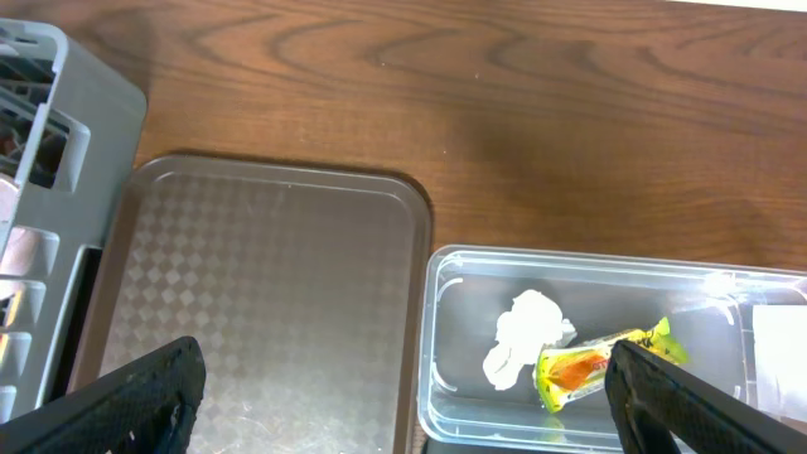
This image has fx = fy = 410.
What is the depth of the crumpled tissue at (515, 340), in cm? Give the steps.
True size ≈ 8.5 cm
Edge pixels: (483, 366), (558, 307)
Size in the image = sqrt((558 - 483)^2 + (366 - 307)^2) = 95 px
Depth = focal length * true size / size in the image = 410 * 8.5 / 95 = 36.7 cm
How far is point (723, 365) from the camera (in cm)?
37.4
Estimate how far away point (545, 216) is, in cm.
40.8
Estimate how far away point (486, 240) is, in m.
0.402
